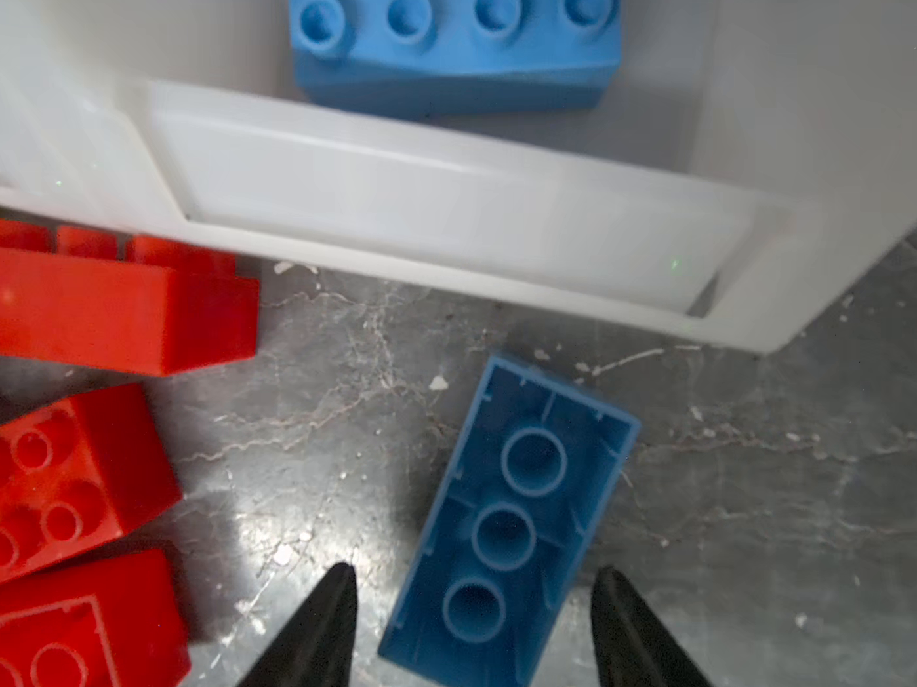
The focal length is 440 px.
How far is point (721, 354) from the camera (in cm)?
10.6
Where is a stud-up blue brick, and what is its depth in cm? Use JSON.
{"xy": [431, 29], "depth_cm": 8.0}
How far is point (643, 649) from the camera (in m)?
0.07
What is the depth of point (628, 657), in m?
0.08
